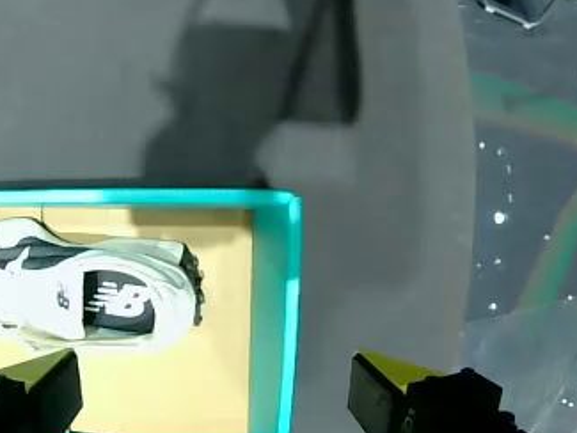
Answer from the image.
The camera sees the surface at (458, 307) at a depth of 45.3 centimetres.
When the surface at (13, 265) and the surface at (224, 268) are compared by camera distance, the farther is the surface at (224, 268).
From the lens, the surface at (347, 6) is about 38.5 centimetres away.
